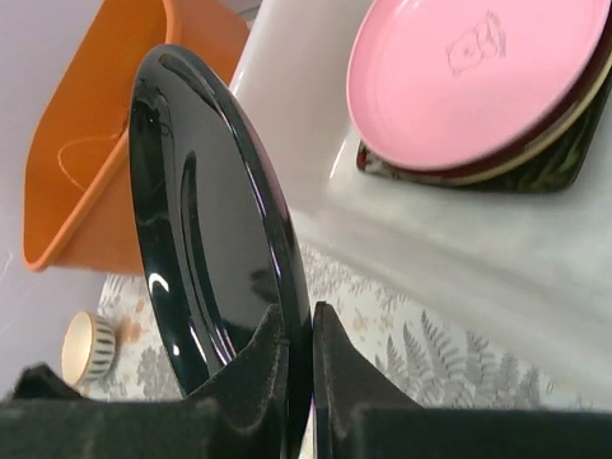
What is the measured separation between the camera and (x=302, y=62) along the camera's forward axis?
45.6 cm

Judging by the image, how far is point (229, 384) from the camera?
8.6 centimetres

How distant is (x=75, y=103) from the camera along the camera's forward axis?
730mm

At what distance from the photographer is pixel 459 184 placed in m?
0.369

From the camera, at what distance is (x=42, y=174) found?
0.739m

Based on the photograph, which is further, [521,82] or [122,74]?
[122,74]

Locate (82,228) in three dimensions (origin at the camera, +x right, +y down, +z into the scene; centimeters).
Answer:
(-24.9, -0.1, 55.4)

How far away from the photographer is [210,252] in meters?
0.208

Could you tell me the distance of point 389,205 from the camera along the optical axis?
1.454 ft

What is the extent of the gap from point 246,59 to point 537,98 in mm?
236

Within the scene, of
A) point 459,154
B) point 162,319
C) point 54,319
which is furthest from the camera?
point 54,319

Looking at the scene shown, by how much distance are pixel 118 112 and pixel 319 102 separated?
41.8 cm

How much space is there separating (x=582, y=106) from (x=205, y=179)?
239 millimetres

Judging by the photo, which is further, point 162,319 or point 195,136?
point 162,319

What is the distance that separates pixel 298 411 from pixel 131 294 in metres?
0.707

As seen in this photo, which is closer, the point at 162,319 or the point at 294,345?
the point at 294,345

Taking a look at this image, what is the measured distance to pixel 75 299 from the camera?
855mm

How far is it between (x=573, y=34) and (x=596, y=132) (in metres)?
0.065

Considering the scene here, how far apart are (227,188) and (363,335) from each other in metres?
0.284

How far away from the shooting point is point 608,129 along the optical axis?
32.7 centimetres

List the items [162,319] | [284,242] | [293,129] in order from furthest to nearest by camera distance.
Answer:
[293,129] > [162,319] > [284,242]

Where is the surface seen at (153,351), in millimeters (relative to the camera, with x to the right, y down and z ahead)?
(-210, 168, 679)

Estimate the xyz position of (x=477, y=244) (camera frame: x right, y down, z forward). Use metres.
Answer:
(0.129, 0.012, 0.375)
